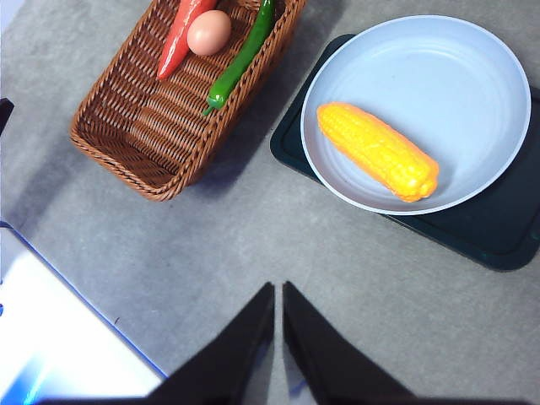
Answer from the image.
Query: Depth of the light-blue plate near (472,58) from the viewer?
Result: 35.7 cm
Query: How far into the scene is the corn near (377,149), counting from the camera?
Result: 33.1 cm
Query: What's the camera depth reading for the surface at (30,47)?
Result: 64.6 cm
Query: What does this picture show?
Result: A gripper is over a grey surface that holds a wicker basket of toy-like food and a plate with an ear of corn on it.
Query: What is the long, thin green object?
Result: A green chili pepper
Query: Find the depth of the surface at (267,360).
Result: 10.1 cm
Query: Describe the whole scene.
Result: A grey surface is seen from above, with a brown wicker basket at the upper left holding a red pepper, a green pepper and an egg. At the upper right, a light-blue plate with a yellow ear of corn rests on a dark tray. The dark, blurry gripper shows at the bottom, and a bright white and blue object is at the lower left.
